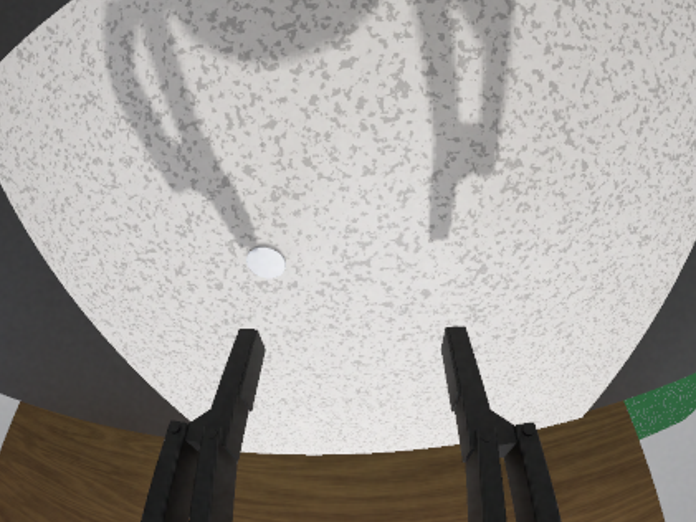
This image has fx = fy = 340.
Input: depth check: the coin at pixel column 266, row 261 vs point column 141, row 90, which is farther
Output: the coin at pixel column 266, row 261
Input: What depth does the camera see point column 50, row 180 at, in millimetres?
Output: approximately 137 mm
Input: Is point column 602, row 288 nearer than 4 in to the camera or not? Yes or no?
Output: no
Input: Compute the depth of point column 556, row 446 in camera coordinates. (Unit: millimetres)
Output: approximately 472 mm
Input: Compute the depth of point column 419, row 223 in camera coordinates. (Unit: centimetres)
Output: approximately 15.2 cm
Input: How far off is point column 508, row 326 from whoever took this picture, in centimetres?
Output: approximately 19.9 cm
